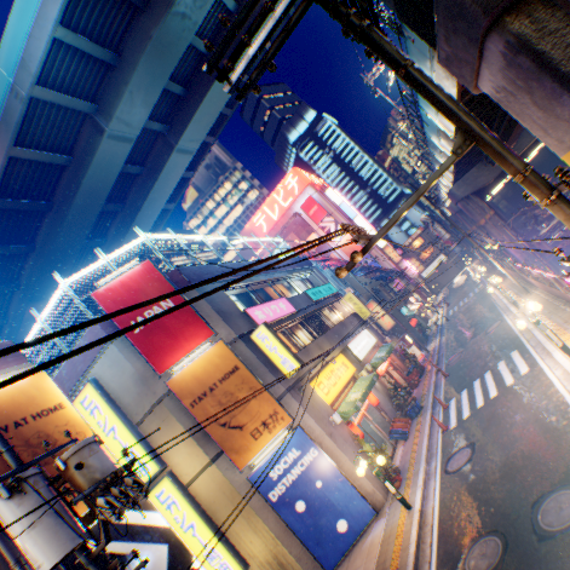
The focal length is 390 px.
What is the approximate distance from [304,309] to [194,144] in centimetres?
1473

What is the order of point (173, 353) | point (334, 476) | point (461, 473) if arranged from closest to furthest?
point (461, 473), point (334, 476), point (173, 353)

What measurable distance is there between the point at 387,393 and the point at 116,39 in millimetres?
24293

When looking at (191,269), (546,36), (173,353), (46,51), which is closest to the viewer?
(546,36)

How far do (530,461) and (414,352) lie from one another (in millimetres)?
20715

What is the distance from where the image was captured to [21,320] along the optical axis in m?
30.7

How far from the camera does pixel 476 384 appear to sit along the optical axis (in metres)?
17.6

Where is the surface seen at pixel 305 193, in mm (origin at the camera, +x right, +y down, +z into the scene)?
(3784, -15245, 65687)

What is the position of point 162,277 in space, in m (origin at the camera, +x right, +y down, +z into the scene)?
(-5.00, -0.24, 16.70)

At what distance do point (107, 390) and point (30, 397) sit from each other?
4.23 m

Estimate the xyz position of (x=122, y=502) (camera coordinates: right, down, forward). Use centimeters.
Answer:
(-278, 380, 684)

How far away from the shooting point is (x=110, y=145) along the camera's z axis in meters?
23.8

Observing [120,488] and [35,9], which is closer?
[120,488]

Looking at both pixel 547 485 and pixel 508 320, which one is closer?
pixel 547 485

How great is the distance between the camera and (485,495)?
10.0 m

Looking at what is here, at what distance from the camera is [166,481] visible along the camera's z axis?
1471 cm

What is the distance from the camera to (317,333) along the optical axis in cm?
2370

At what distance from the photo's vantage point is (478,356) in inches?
823

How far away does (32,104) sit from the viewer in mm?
21016

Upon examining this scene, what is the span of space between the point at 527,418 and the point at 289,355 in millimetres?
8925

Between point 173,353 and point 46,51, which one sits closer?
point 173,353

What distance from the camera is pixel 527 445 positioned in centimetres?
1034

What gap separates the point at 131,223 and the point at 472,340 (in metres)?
26.3
